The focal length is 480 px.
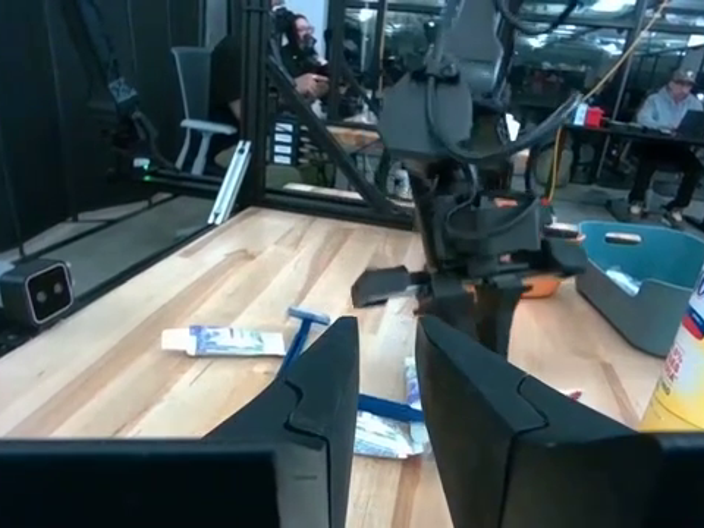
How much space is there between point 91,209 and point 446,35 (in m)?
2.975

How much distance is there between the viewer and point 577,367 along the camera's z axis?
1.427 ft

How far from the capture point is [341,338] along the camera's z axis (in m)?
0.092

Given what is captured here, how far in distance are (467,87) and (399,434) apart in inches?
9.53

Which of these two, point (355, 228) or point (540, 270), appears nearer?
point (540, 270)

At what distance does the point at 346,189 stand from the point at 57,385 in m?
0.577

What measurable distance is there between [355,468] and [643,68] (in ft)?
13.329

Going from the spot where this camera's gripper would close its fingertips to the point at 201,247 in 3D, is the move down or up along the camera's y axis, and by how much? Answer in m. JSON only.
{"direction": "up", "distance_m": 0.040}

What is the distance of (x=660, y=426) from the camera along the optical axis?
305 mm

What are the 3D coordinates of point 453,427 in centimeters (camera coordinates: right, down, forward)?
(1.7, 2.8, 8.1)

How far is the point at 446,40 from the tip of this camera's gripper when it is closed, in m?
0.273

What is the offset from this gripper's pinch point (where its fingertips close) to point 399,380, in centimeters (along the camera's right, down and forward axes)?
(2.9, 7.6, 28.0)

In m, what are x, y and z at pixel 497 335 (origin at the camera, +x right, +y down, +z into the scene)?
(0.103, 0.050, 0.339)

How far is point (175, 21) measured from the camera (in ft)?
9.681

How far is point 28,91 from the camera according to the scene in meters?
2.215

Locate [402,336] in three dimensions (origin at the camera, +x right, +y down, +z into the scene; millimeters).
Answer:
(48, 69, 454)

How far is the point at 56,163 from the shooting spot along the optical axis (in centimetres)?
246.6

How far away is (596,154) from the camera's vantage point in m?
3.797

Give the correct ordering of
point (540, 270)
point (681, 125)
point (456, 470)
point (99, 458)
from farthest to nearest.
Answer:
point (681, 125) > point (540, 270) > point (456, 470) > point (99, 458)

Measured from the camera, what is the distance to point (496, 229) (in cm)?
32.2

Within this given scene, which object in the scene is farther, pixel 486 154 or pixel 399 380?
pixel 399 380

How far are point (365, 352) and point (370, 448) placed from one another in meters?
0.117

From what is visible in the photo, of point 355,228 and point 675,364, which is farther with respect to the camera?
point 355,228

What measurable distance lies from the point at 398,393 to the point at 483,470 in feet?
1.028

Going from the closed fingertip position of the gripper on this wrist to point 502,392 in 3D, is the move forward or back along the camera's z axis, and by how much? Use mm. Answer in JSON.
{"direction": "back", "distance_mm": 40}

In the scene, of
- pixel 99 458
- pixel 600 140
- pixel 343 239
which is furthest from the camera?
pixel 600 140

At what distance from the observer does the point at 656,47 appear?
3383 millimetres
